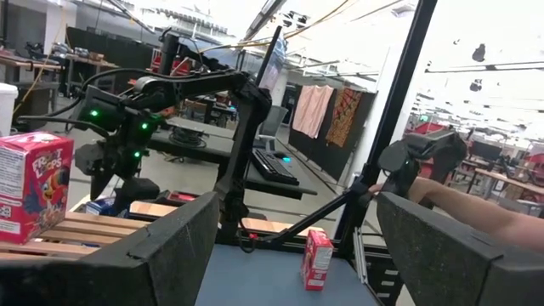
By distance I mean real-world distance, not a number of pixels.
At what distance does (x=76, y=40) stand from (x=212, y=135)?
491.9cm

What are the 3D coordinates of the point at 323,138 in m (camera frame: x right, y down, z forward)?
(0.923, -0.335, 5.213)

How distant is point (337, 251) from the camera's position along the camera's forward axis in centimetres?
82.9

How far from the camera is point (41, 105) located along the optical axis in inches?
141.06

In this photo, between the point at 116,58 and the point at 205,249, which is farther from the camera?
the point at 116,58

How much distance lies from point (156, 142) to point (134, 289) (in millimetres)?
1120

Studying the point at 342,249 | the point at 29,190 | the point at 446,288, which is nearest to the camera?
the point at 446,288

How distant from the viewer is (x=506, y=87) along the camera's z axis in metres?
3.912

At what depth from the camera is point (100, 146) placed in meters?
0.482

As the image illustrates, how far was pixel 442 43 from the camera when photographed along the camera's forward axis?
4381 millimetres

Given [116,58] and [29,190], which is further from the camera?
[116,58]

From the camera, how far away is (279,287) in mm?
621

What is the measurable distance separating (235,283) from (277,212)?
2511 millimetres

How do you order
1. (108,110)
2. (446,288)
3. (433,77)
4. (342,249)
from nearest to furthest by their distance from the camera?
(446,288) → (108,110) → (342,249) → (433,77)

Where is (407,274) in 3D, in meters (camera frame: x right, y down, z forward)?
(0.042, 0.038, 0.087)

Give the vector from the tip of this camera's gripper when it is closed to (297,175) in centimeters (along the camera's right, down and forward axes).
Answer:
(10.2, 7.5, 122.0)

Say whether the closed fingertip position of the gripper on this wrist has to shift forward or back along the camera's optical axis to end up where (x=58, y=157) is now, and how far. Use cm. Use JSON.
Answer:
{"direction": "forward", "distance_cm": 23.2}

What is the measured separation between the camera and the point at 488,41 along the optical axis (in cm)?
405.6

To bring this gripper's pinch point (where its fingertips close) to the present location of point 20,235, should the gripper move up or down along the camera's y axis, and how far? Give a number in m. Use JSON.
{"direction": "down", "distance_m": 0.074}

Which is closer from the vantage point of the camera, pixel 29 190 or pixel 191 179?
pixel 29 190

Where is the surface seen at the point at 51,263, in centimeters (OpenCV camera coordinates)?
(-3.0, 1.4, 3.6)

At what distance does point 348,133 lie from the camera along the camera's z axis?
4.593m

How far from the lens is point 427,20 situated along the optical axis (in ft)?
2.247

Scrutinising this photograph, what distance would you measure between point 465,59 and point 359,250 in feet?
15.806

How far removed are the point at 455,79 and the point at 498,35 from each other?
76.0cm

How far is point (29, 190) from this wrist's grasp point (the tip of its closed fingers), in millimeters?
355

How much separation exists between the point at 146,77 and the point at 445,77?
5088 millimetres
